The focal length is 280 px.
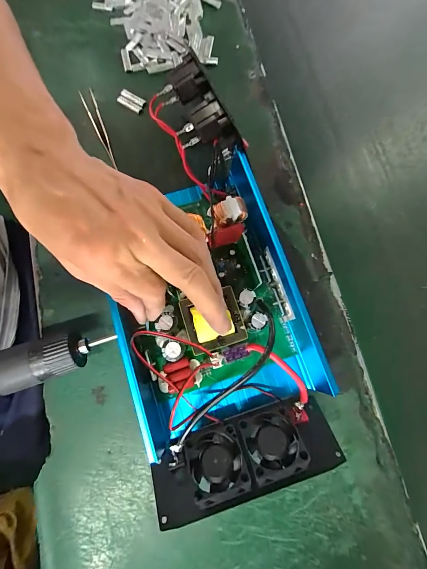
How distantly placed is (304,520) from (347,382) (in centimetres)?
11.7

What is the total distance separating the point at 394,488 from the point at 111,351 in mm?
272

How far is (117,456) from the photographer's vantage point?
0.787 feet

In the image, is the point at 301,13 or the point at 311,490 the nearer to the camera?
the point at 311,490

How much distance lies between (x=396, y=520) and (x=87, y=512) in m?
0.252

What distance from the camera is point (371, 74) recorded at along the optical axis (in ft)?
2.968

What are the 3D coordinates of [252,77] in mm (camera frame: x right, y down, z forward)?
(45, -241, 325)

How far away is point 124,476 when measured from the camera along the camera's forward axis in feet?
0.776

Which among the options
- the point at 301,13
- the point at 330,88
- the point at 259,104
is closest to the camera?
the point at 259,104

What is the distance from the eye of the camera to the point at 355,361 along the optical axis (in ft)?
0.855

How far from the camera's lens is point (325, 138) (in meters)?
1.102

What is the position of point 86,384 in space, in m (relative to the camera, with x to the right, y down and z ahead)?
(-0.114, 0.090, 0.250)

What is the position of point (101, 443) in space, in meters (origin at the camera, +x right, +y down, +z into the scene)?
(-0.096, 0.137, 0.242)

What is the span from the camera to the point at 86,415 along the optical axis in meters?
0.244

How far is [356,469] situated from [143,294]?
9.06 inches

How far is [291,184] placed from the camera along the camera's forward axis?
0.295 metres

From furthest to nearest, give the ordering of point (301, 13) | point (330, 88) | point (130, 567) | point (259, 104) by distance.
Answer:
point (330, 88)
point (301, 13)
point (259, 104)
point (130, 567)

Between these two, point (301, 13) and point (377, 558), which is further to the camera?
point (301, 13)

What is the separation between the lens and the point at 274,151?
0.301 meters

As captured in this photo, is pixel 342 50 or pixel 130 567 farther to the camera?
pixel 342 50

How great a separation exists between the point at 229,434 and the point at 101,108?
0.353 metres

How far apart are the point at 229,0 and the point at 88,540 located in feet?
1.915

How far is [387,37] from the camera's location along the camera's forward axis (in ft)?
2.715
